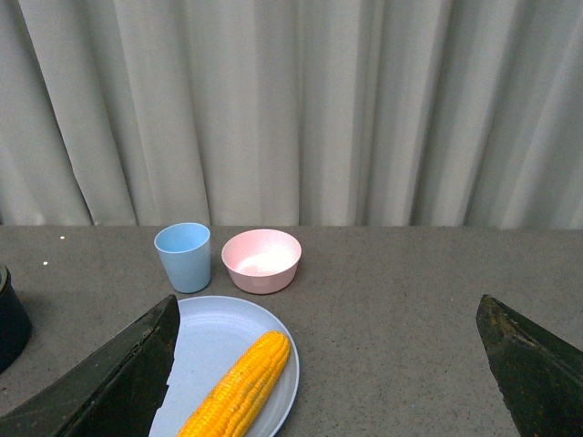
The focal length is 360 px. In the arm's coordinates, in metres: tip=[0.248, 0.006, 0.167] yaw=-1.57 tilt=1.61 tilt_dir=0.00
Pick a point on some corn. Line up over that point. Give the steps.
Corn: at (233, 404)
Where the gripper would land: below the picture
Error right in the picture ≈ -0.069 m
Error up in the picture ≈ 0.138 m
Picture right, in the arm's axes = (cos(yaw), sin(yaw)) = (cos(-1.57), sin(-1.57)) = (0.001, -1.000)
Picture up, in the arm's axes = (-sin(yaw), cos(yaw)) = (1.000, 0.001)
Move = error right × picture right + error up × picture up = -0.069 × (0.001, -1.000) + 0.138 × (1.000, 0.001) = (0.138, 0.069) m
New position = tip + move = (0.248, 0.006) + (0.138, 0.069) = (0.386, 0.075) m
Length of the move = √(0.138² + 0.069²) = 0.154 m
Lined up already (within 0.02 m)? 0.154 ≥ 0.02, so no
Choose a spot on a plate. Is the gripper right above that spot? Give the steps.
Plate: at (219, 325)
Where the gripper would land: below the picture
Error right in the picture ≈ -0.110 m
Error up in the picture ≈ 0.279 m
Picture right, in the arm's axes = (cos(yaw), sin(yaw)) = (cos(-1.57), sin(-1.57)) = (0.001, -1.000)
Picture up, in the arm's axes = (-sin(yaw), cos(yaw)) = (1.000, 0.001)
Move = error right × picture right + error up × picture up = -0.110 × (0.001, -1.000) + 0.279 × (1.000, 0.001) = (0.279, 0.110) m
New position = tip + move = (0.248, 0.006) + (0.279, 0.110) = (0.527, 0.116) m
Length of the move = √(0.279² + 0.110²) = 0.300 m
Lined up (within 0.02 m)? 0.300 ≥ 0.02, so no
